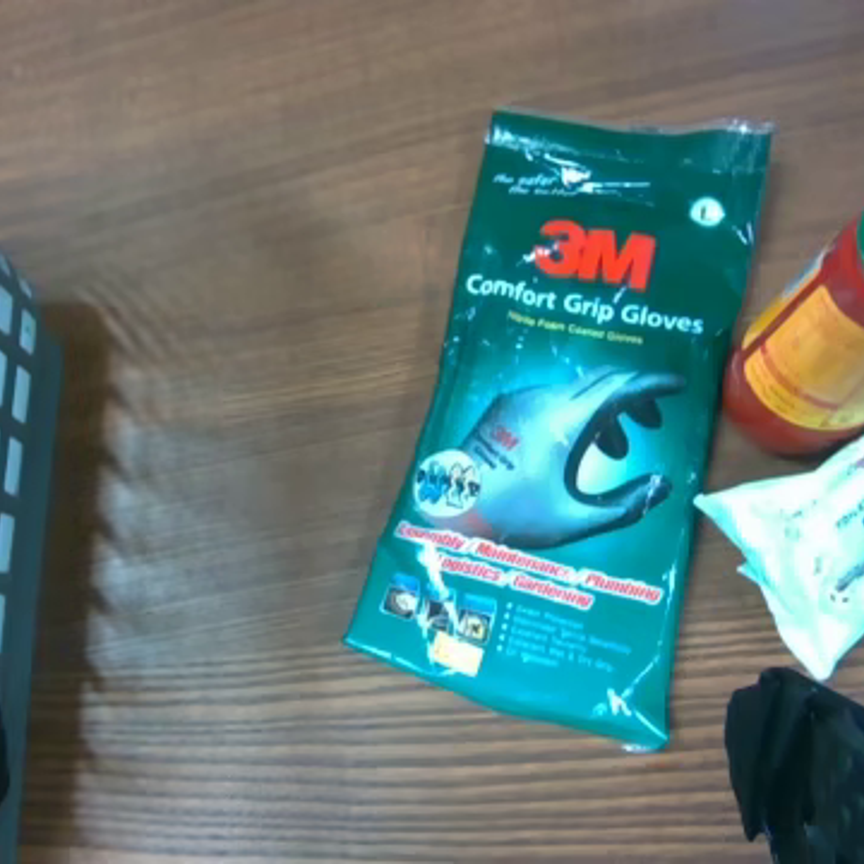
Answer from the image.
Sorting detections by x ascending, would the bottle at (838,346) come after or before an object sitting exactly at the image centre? After.
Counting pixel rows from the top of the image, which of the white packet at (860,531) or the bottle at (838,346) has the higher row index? The white packet.
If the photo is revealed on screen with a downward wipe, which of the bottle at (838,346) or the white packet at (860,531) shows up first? The bottle.
